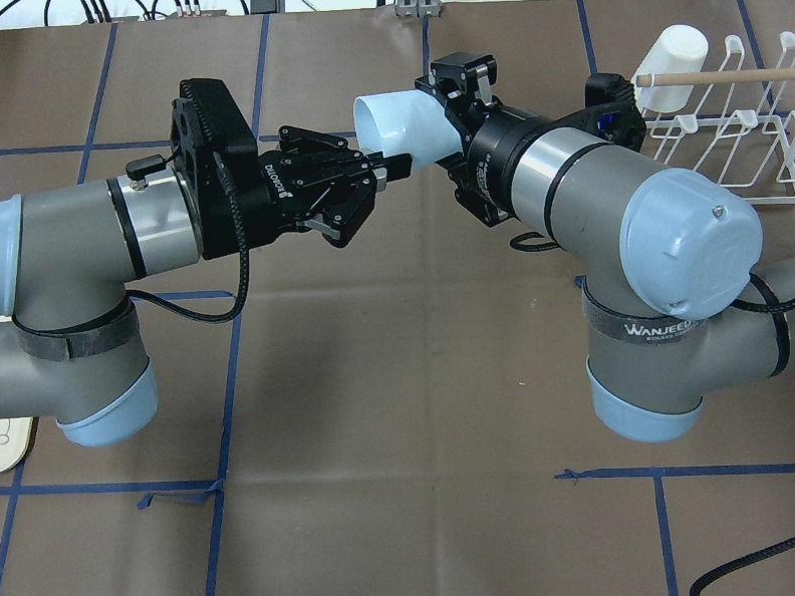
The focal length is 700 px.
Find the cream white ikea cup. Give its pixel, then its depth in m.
(680, 48), 0.817 m
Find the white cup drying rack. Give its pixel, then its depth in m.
(783, 149), 0.926 m
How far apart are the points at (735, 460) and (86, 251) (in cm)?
68.5
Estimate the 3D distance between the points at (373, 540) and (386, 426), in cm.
12.5
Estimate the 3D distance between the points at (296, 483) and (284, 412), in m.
0.08
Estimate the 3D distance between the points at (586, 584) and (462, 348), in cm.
29.1
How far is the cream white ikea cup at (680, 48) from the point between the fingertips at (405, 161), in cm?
42.5
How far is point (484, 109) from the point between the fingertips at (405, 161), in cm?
9.3
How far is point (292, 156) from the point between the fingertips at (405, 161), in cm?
9.7
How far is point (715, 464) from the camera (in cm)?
77.4
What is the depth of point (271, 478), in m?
0.80
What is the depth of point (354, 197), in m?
0.54
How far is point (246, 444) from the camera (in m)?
0.81
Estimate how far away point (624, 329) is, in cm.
43.1
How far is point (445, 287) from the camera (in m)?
0.88
